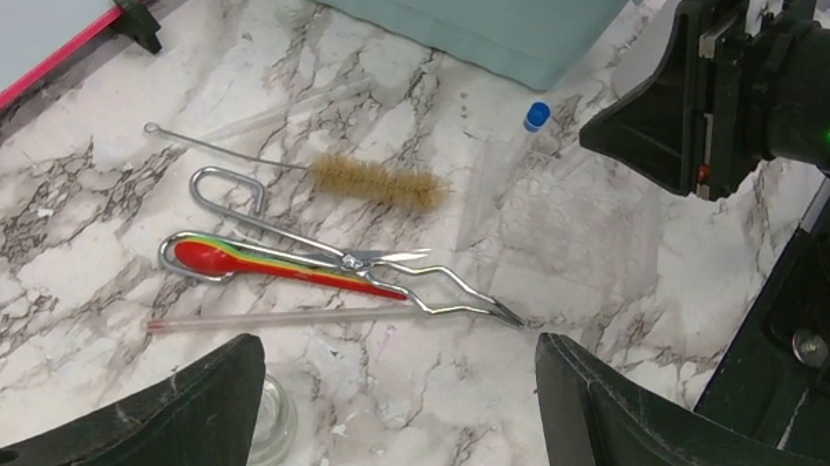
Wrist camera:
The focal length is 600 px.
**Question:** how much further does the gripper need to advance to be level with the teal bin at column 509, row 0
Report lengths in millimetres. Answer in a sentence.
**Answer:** To be level with the teal bin at column 509, row 0, the gripper must still advance 304 millimetres.

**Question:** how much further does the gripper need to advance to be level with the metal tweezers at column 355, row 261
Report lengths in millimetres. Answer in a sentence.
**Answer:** To be level with the metal tweezers at column 355, row 261, the gripper must still advance 171 millimetres.

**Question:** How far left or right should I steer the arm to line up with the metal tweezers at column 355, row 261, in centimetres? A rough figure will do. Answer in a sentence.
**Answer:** The arm's lateral step to align the jaws with the metal tweezers at column 355, row 261 is 4 centimetres to the left.

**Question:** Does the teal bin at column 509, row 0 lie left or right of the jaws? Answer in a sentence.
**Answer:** For alignment with the teal bin at column 509, row 0, the direction of travel is right.

